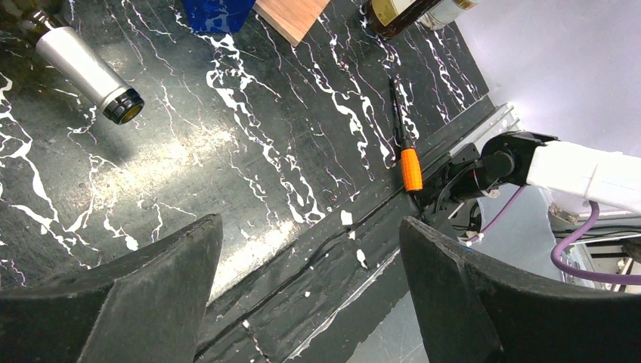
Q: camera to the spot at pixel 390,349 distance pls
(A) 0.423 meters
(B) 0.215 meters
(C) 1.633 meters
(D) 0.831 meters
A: (A)
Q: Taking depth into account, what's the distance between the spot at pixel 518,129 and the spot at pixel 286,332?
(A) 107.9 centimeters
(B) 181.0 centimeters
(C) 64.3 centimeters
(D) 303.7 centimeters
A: (C)
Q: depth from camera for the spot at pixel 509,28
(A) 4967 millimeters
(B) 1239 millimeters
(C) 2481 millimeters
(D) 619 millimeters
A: (D)
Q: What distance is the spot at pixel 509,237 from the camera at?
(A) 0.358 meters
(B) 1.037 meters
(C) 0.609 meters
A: (C)
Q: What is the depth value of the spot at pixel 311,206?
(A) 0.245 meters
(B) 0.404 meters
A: (B)
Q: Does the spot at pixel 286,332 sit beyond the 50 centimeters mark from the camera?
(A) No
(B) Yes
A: (A)
